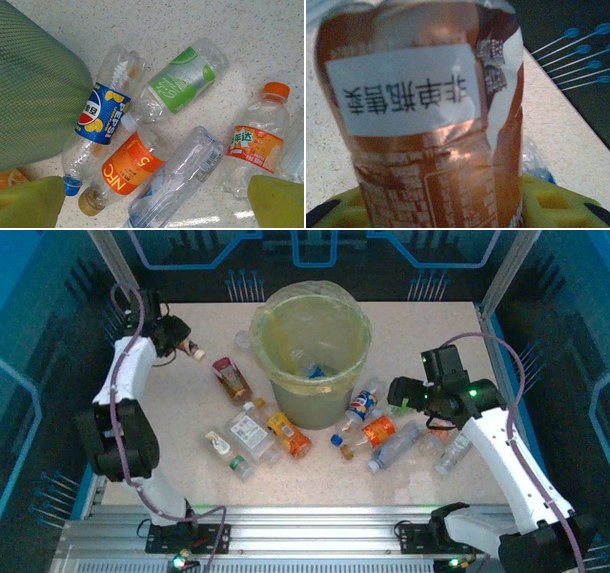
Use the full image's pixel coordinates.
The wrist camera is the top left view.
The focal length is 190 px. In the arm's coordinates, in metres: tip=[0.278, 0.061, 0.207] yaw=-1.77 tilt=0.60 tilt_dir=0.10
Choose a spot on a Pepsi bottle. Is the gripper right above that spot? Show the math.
Pepsi bottle: at (102, 114)
Spot straight below the gripper: (178, 155)
Error right in the image ≈ -0.101 m
Error up in the image ≈ 0.056 m
Image right, in the arm's axes = (cos(yaw), sin(yaw)) = (cos(-1.77), sin(-1.77)) = (-0.198, -0.980)
Image up, in the arm's axes = (-sin(yaw), cos(yaw)) = (0.980, -0.198)
Move = error right * image right + error up * image up = -0.101 * (-0.198, -0.980) + 0.056 * (0.980, -0.198) = (0.075, 0.088) m
Target = tip + move = (0.278, 0.061) + (0.075, 0.088) = (0.353, 0.149) m
Distance to move = sqrt(0.075^2 + 0.088^2) = 0.116 m
Lined up (within 0.02 m)? 0.116 >= 0.02, so no
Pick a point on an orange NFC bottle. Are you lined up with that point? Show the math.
Orange NFC bottle: at (133, 168)
Spot straight below the gripper: (178, 155)
Error right in the image ≈ -0.056 m
Error up in the image ≈ -0.015 m
Image right, in the arm's axes = (cos(yaw), sin(yaw)) = (cos(-1.77), sin(-1.77)) = (-0.198, -0.980)
Image up, in the arm's axes = (-sin(yaw), cos(yaw)) = (0.980, -0.198)
Move = error right * image right + error up * image up = -0.056 * (-0.198, -0.980) + (-0.015) * (0.980, -0.198) = (-0.004, 0.058) m
Target = tip + move = (0.278, 0.061) + (-0.004, 0.058) = (0.274, 0.119) m
Distance to move = sqrt((-0.004)^2 + 0.058^2) = 0.058 m
Lined up (within 0.02 m)? 0.058 >= 0.02, so no
